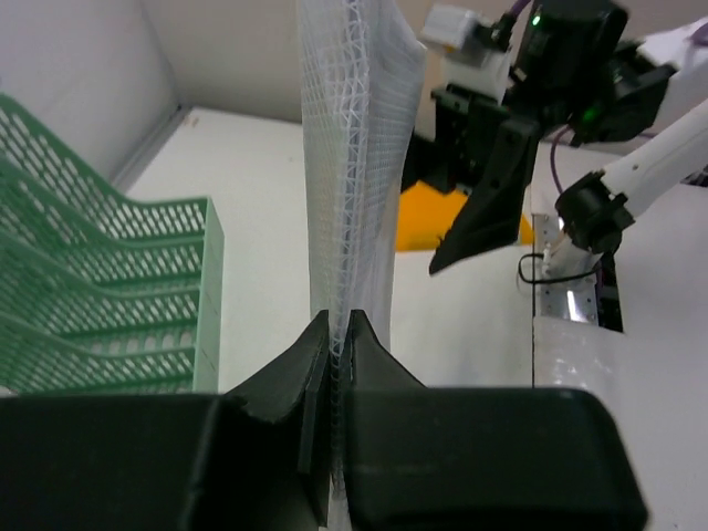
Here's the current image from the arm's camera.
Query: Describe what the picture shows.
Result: A black gripper holds a white mesh item upright over a white work surface, with a green slatted plastic basket on the left and another robot arm and an orange object on the right.
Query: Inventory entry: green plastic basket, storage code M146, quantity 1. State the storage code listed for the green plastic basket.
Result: M146
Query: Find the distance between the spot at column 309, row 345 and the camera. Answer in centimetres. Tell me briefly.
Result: It's roughly 10.7 cm from the lens.
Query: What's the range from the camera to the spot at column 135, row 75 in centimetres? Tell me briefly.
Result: 80.9 cm from the camera.
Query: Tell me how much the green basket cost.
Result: Can't tell from the photo.
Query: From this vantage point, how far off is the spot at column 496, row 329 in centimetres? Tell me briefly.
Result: About 60.1 cm from the camera.
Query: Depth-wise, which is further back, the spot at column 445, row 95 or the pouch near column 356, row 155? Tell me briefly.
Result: The farther one is the spot at column 445, row 95.
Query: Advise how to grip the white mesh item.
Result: Pinch it gently but firmly, without snagging the mesh.
